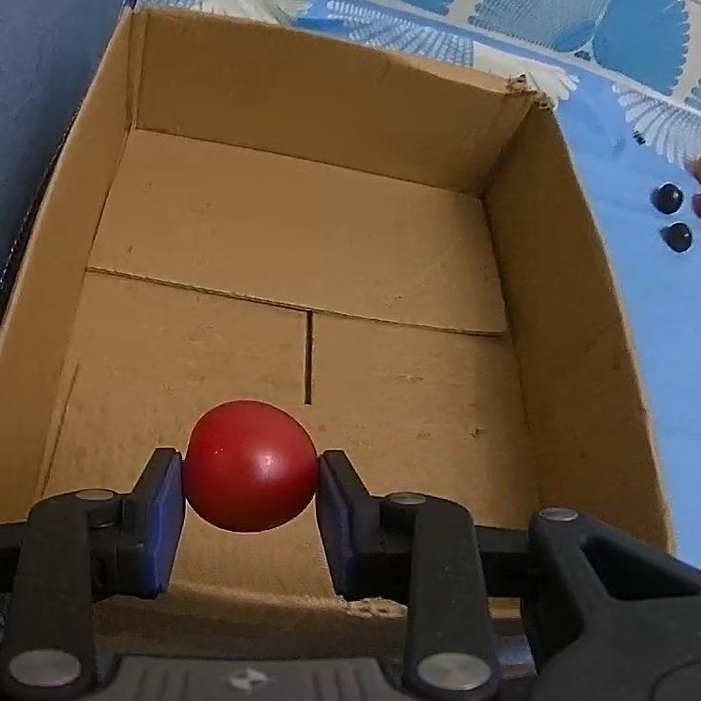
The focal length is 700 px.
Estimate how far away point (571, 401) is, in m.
0.342
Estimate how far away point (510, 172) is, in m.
0.455
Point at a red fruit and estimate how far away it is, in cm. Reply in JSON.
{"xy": [249, 459], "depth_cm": 13.7}
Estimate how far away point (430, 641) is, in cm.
6.4
